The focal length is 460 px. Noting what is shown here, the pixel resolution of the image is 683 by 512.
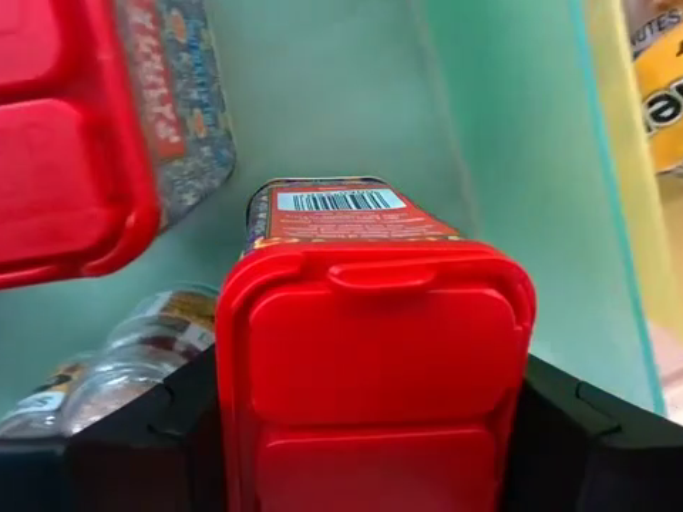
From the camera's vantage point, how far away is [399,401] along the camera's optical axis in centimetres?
6.6

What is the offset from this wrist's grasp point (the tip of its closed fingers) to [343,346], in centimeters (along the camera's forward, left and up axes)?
(-4.7, 0.4, 0.8)

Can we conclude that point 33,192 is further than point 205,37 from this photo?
No

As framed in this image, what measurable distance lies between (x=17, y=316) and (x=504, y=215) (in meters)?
0.165

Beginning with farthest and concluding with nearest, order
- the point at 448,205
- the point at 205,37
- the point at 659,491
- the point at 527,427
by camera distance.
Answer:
the point at 448,205, the point at 205,37, the point at 527,427, the point at 659,491

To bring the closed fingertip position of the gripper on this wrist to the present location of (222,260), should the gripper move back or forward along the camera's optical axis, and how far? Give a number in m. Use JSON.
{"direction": "forward", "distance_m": 0.040}

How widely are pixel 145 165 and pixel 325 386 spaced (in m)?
0.041

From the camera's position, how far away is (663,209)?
15.3cm

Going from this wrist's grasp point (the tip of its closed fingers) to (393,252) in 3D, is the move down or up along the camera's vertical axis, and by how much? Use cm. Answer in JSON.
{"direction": "up", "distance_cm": 2.1}

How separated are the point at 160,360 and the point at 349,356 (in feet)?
0.204

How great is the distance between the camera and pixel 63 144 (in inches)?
2.31

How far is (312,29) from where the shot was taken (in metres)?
0.132

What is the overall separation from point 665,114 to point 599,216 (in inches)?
0.99

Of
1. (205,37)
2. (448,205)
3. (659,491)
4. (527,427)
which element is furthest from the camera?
(448,205)

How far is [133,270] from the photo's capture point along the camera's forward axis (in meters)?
0.149

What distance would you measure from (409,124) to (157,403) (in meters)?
0.108

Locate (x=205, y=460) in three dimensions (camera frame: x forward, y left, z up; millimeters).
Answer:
(65, 20, -29)

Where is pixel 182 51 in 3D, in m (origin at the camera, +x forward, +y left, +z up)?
(0.100, 0.035, 0.045)

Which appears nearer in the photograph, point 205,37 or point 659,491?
point 659,491

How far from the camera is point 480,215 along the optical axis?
15.0 centimetres

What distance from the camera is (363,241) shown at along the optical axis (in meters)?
0.067

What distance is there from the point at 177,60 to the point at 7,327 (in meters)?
0.120

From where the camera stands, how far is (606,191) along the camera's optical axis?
0.276 ft

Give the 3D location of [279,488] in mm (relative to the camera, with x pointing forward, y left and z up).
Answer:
(67, 9, -34)

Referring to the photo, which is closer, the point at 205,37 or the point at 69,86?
the point at 69,86

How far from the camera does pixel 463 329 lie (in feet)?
0.210

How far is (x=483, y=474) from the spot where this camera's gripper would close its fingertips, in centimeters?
4.4
